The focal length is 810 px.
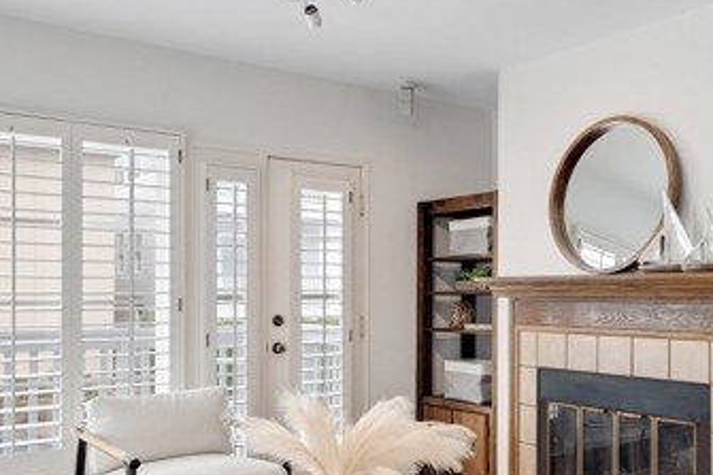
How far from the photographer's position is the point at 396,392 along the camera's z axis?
5.13 m

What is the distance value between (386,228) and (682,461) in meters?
2.41

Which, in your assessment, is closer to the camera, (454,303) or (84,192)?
(84,192)

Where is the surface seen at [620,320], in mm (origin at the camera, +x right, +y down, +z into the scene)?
(1249, 388, 3717)

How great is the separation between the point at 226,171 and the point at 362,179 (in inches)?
34.7

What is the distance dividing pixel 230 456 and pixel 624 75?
8.47 feet

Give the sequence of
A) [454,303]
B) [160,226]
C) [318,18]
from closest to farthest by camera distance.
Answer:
1. [318,18]
2. [160,226]
3. [454,303]

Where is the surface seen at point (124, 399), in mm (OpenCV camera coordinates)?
(-1028, 735, 3795)

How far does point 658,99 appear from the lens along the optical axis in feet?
12.1

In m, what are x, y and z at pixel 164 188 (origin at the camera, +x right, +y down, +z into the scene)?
(-0.96, -0.24, 4.40)

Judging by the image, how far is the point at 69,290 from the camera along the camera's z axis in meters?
4.10

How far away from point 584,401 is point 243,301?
1935 mm

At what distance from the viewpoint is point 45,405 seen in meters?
4.00

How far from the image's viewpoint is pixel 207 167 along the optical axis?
180 inches

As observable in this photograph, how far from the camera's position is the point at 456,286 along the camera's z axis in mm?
5200

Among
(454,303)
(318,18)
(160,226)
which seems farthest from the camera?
(454,303)

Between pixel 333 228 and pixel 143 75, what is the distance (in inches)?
51.6

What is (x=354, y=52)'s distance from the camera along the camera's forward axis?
4435 millimetres

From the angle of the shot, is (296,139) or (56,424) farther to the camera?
(296,139)

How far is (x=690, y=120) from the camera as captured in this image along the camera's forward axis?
3.53m

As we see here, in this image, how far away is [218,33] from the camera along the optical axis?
4.23 m

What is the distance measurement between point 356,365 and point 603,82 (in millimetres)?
2208

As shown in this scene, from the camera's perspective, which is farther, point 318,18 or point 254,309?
point 254,309
